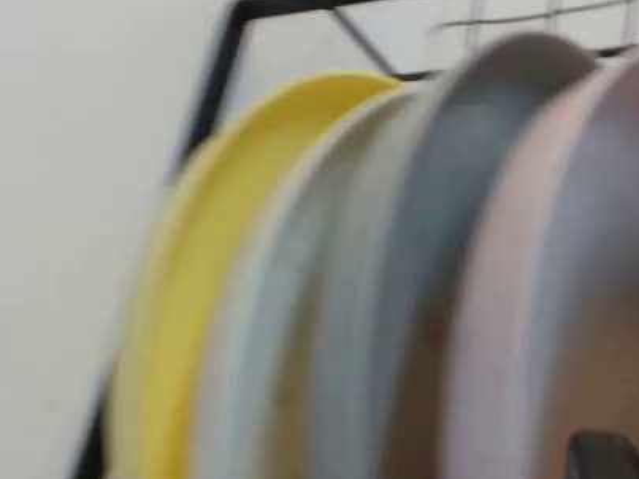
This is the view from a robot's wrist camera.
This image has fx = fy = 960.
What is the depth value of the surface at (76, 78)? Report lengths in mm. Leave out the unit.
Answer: 359
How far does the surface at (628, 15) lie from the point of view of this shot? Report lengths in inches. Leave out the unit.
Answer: 20.0
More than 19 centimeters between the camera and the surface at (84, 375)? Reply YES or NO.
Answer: YES
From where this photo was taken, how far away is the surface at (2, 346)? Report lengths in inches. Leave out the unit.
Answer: 12.8
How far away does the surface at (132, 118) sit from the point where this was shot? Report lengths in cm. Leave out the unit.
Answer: 38.0
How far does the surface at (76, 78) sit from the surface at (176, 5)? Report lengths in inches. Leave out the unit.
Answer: 2.6
